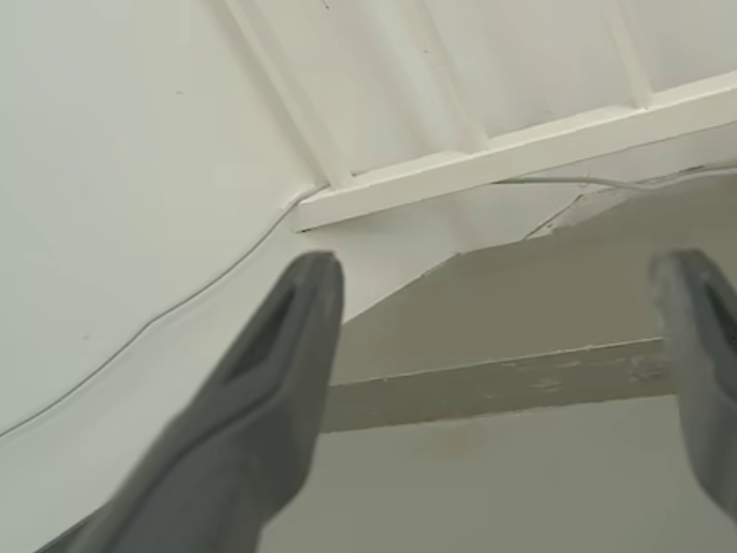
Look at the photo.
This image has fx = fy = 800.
Which has the larger depth value, pixel (287,439) or pixel (136,149)?
A. pixel (136,149)
B. pixel (287,439)
A
Need depth of pixel (599,181) from the camera.
A. 40.7 inches
B. 26.7 inches
A
What depth would a depth sensor at the camera report for pixel (133,89)?
A. 23.1 inches
B. 14.9 inches
C. 35.8 inches
C
Any idea how far pixel (599,181) is from pixel (483,249)?
A. 3.0 inches
B. 4.6 inches
C. 7.3 inches
C
